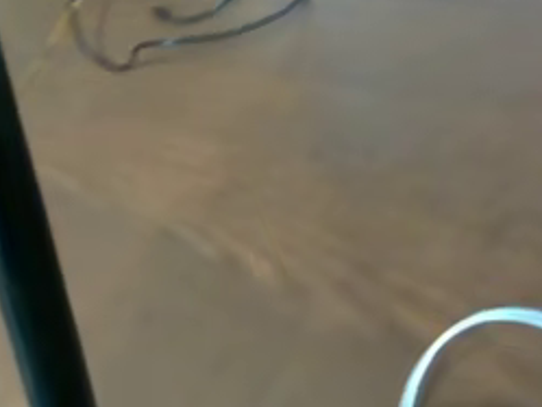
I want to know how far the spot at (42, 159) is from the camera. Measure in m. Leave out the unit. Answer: 0.709
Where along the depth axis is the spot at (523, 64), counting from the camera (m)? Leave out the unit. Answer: 0.433
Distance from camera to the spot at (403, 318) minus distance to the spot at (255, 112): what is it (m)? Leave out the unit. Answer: -0.157
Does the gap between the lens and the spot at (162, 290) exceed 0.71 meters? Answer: No.
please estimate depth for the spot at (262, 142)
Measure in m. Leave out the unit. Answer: 0.523
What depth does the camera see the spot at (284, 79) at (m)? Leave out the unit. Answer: 0.545
